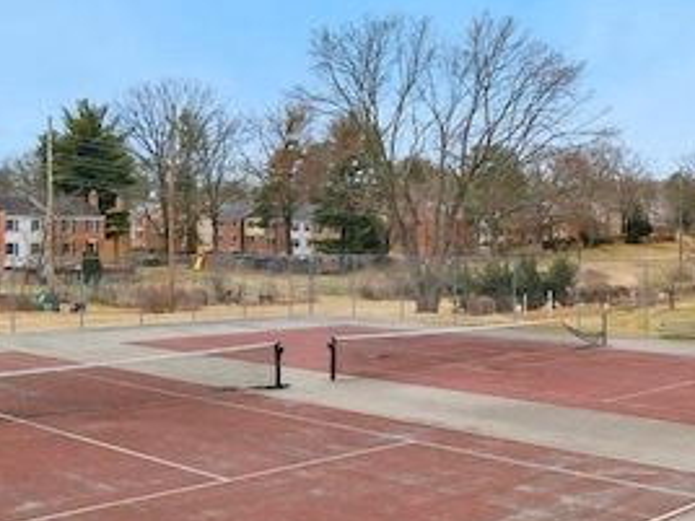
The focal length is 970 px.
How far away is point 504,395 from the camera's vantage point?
19.5 m

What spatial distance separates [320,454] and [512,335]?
65.3 ft

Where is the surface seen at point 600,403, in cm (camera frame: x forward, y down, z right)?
(1873, 277, 490)

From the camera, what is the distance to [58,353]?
26.7m

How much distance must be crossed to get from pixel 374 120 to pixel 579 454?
132 feet

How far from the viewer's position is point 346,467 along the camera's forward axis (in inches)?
513

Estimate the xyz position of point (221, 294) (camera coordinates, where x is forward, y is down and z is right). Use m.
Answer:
(48.07, 1.69, -6.26)

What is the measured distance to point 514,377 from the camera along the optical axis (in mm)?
22272

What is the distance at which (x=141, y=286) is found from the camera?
156ft

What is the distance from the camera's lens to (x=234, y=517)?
10.5 m

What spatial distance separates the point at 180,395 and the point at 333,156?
5063 centimetres

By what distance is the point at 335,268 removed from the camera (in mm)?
77627

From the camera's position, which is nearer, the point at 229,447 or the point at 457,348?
the point at 229,447

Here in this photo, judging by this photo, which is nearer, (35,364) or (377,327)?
(35,364)

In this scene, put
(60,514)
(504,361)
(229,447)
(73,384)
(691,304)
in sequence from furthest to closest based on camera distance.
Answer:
1. (691,304)
2. (504,361)
3. (73,384)
4. (229,447)
5. (60,514)

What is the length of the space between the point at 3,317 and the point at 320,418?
27.8 m

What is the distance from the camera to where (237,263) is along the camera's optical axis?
74.6m

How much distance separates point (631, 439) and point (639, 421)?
180 centimetres

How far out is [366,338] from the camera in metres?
31.3

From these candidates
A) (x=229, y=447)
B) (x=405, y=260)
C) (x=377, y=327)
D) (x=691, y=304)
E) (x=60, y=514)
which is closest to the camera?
(x=60, y=514)

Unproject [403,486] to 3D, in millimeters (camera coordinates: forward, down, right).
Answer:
(11991, 2804, 692)

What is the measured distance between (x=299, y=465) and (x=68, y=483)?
303 cm

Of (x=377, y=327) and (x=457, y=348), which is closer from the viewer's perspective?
(x=457, y=348)
